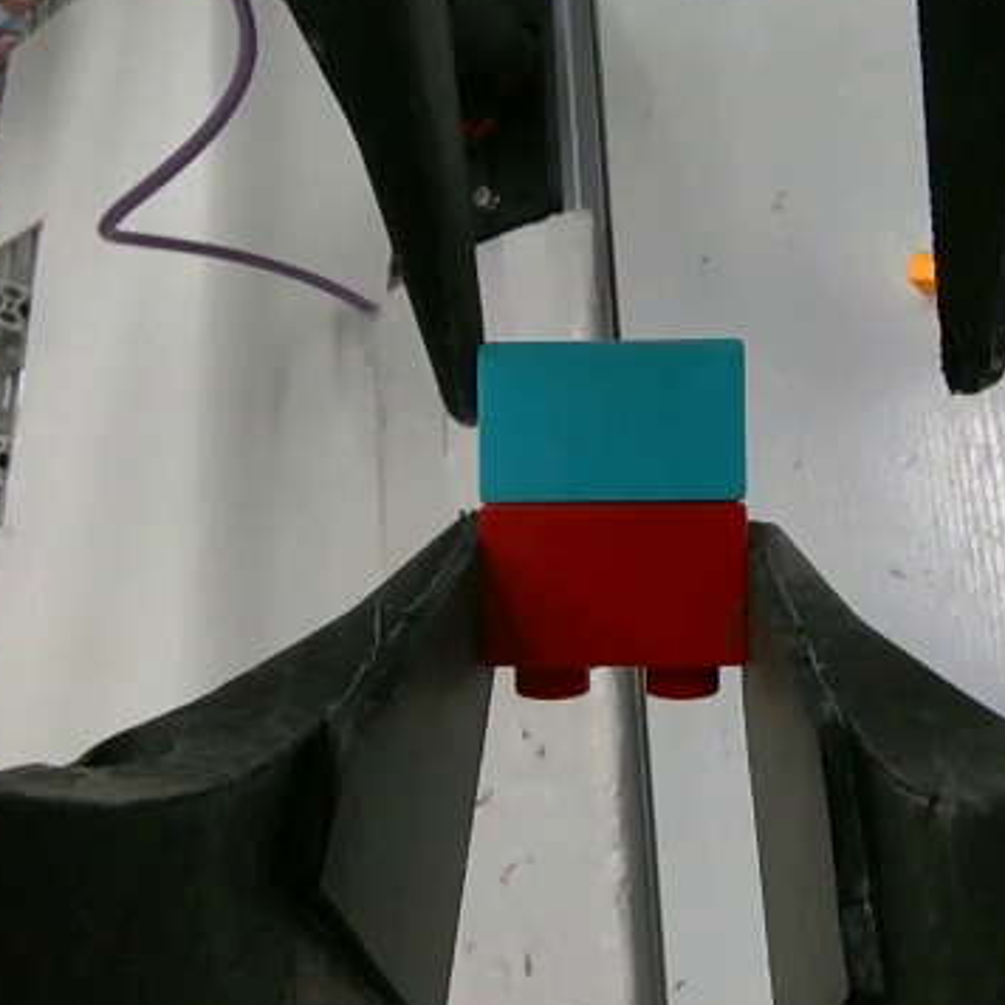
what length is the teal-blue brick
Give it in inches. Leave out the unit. 1.2
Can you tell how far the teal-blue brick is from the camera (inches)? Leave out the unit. 5.1
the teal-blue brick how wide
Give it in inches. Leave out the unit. 0.7
